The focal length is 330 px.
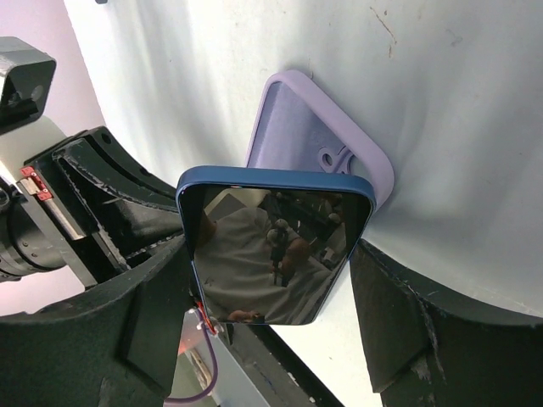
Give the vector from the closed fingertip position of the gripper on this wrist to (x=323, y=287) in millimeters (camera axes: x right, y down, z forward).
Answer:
(27, 25, 10)

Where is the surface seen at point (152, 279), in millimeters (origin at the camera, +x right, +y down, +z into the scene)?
(-34, 23, 97)

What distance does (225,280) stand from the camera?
6.18 inches

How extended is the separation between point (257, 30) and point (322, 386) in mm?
273

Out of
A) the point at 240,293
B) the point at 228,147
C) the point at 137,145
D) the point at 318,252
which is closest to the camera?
the point at 318,252

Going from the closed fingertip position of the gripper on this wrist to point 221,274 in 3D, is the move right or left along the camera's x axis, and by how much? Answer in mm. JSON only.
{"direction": "left", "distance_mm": 21}

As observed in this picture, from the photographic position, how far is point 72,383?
6.3cm

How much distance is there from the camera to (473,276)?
0.394ft

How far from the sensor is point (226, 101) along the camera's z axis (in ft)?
0.695

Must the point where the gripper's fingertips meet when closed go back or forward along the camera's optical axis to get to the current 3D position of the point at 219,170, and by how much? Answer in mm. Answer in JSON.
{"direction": "back", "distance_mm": 33}

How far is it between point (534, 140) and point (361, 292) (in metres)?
0.074

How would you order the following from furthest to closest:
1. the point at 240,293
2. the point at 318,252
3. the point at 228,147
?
1. the point at 228,147
2. the point at 240,293
3. the point at 318,252

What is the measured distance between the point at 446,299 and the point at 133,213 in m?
0.188

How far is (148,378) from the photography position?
94 millimetres

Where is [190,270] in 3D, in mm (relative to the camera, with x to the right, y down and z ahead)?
(-35, 30, 145)

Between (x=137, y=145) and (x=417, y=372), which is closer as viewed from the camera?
(x=417, y=372)

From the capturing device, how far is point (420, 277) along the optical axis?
0.312 ft

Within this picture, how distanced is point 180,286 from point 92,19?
0.391m

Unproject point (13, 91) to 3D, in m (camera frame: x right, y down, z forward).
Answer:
(-0.131, -0.057, 0.171)

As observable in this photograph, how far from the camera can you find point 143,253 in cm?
21.9

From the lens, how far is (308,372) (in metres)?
0.293

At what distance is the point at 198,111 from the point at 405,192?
0.574 ft

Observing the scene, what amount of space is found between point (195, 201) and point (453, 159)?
9.0cm

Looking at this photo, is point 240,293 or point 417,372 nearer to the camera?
point 417,372

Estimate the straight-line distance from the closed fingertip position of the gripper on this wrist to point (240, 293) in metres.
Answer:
0.035

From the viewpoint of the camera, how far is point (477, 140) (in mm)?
101

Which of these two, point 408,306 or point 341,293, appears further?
point 341,293
